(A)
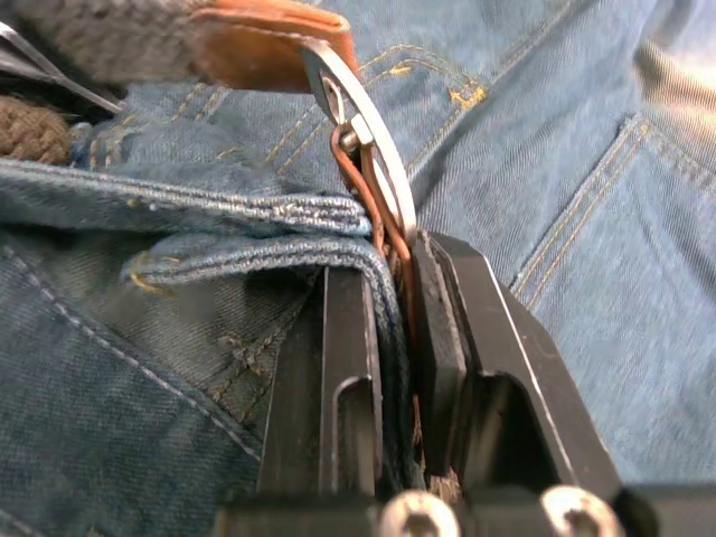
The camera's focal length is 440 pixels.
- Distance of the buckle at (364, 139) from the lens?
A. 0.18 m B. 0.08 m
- B.
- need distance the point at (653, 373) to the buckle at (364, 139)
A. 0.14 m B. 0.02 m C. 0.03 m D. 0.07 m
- A.
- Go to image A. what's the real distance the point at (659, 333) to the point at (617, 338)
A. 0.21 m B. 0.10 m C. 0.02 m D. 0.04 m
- C.
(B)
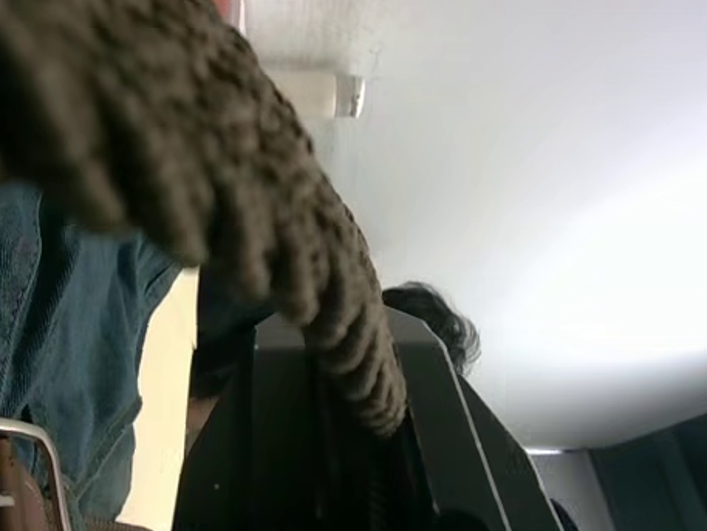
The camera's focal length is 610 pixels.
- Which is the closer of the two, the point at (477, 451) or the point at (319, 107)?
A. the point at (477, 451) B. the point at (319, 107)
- A.
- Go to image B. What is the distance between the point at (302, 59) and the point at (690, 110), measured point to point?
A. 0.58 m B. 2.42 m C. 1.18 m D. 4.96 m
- A.
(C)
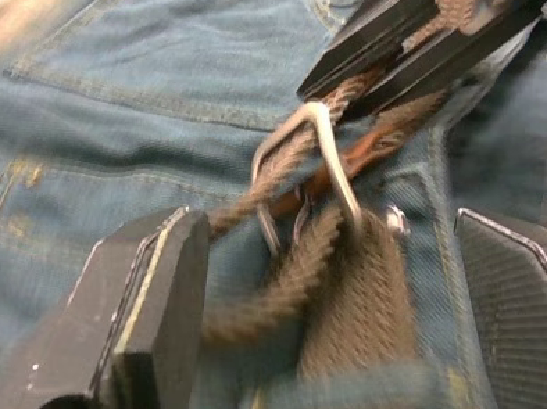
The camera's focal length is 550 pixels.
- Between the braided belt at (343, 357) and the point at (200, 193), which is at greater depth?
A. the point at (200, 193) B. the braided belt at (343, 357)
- A.
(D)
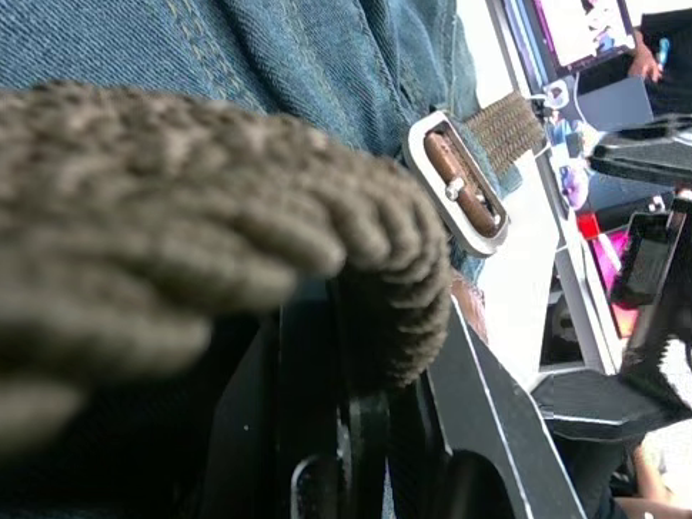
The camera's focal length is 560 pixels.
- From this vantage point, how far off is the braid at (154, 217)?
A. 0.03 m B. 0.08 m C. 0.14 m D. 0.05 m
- D.
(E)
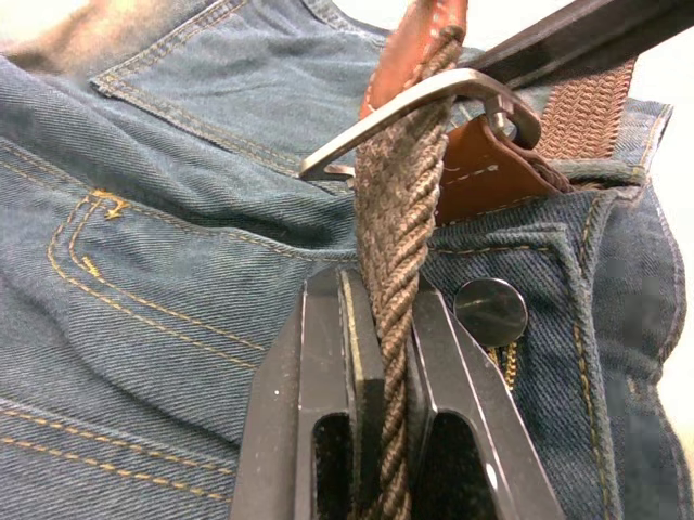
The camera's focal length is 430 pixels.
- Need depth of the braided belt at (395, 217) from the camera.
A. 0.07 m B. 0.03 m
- A.
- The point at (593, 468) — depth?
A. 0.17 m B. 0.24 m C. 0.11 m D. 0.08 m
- D.
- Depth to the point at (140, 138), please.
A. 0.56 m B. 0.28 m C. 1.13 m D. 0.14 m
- D.
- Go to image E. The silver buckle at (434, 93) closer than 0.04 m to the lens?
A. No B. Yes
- A.
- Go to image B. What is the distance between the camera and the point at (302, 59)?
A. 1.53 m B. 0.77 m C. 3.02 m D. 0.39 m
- B.
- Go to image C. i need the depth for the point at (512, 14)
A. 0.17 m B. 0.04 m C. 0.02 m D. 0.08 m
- A.
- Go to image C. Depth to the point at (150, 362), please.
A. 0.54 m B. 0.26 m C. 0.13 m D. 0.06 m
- D.
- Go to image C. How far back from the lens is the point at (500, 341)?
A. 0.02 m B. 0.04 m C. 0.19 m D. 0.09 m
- D.
